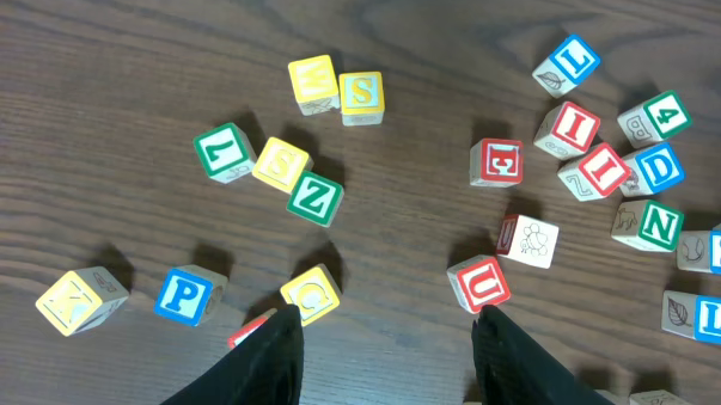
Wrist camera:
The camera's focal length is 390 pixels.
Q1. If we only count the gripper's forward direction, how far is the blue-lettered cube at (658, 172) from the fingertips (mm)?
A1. About 186 mm.

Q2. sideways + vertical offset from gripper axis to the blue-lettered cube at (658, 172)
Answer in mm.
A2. It's 197 mm right and 39 mm down.

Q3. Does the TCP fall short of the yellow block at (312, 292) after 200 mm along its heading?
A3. no

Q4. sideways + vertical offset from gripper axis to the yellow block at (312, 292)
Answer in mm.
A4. Move 47 mm left and 99 mm down.

